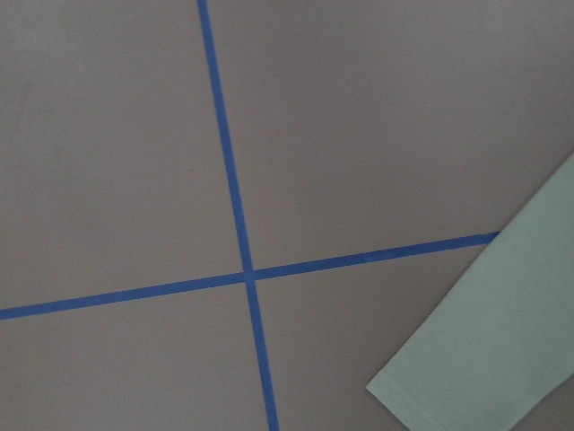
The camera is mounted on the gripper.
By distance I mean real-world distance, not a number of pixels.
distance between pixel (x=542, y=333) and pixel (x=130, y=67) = 0.46 m
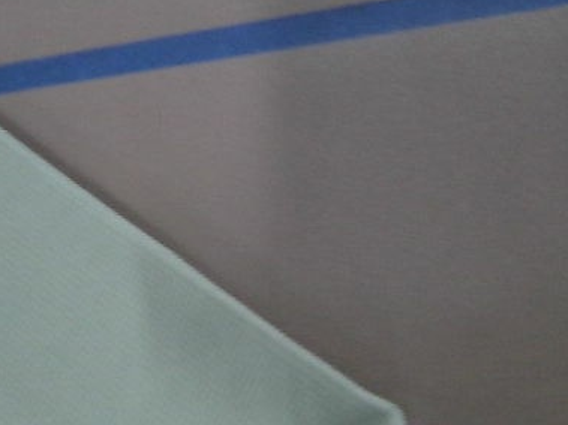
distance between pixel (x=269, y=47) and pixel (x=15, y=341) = 0.13 m
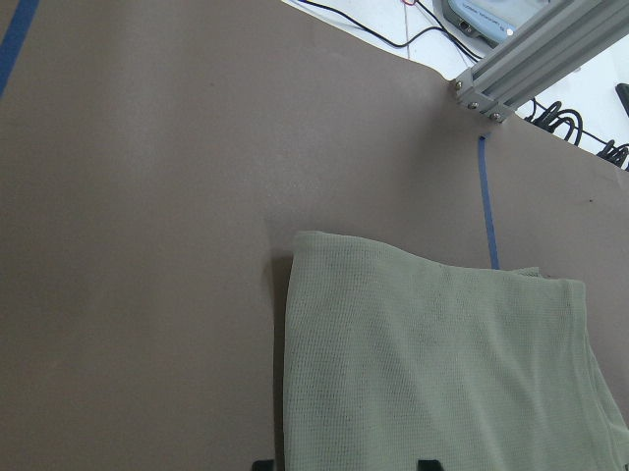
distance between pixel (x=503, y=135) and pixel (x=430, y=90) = 0.10 m
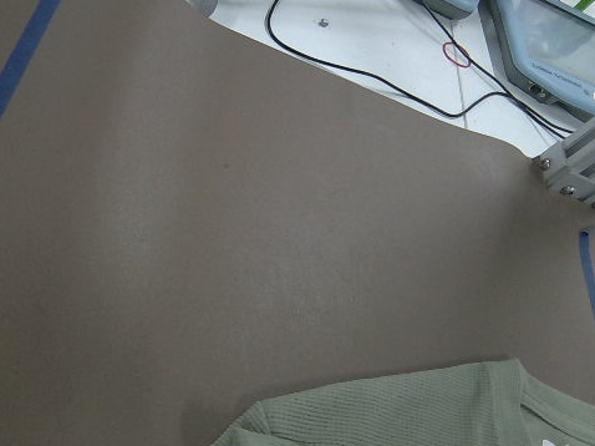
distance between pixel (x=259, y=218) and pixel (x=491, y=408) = 0.16 m
